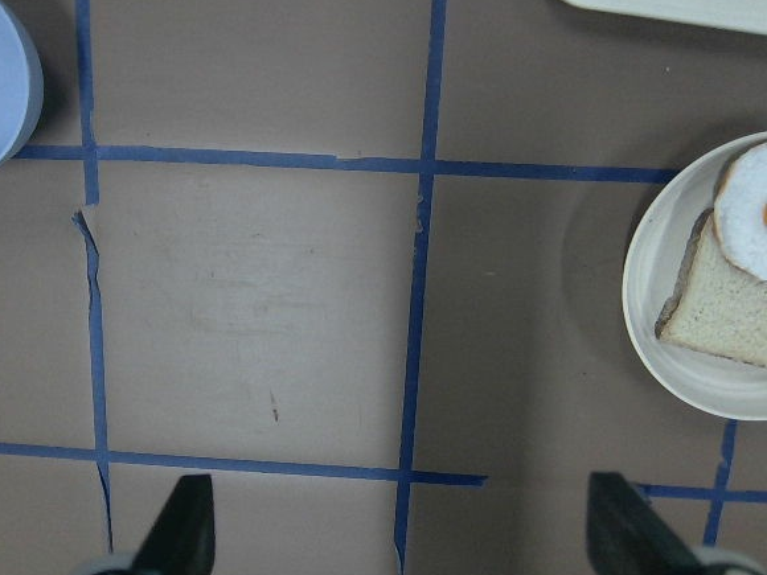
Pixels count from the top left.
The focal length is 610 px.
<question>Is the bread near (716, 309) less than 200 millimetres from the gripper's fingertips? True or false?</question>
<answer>False</answer>
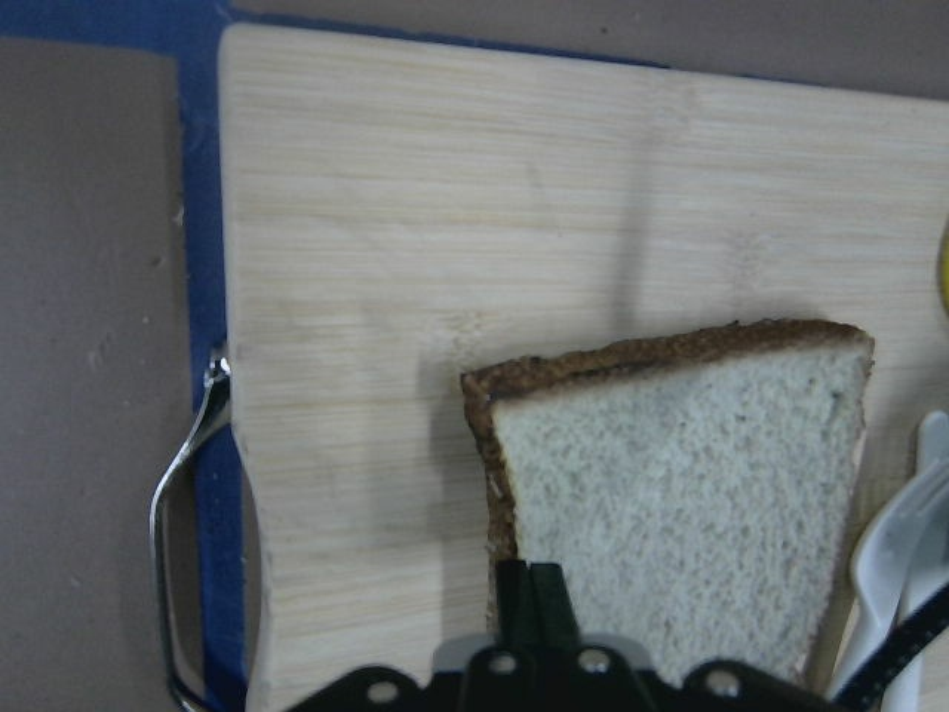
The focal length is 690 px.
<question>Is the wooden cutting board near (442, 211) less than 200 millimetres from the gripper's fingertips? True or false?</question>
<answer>True</answer>
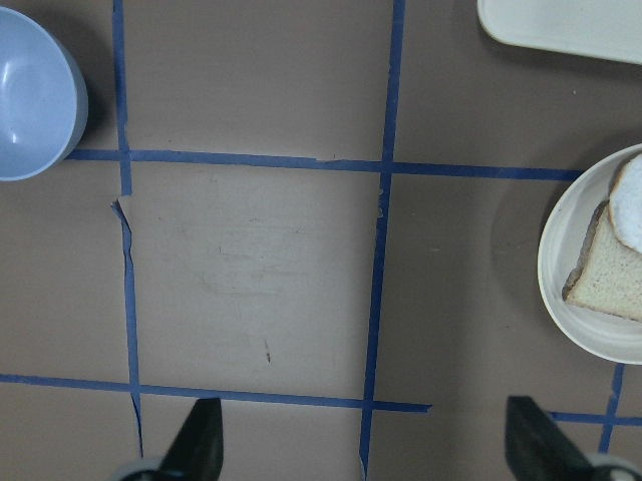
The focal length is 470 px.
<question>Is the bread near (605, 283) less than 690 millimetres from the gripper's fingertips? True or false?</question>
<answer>True</answer>
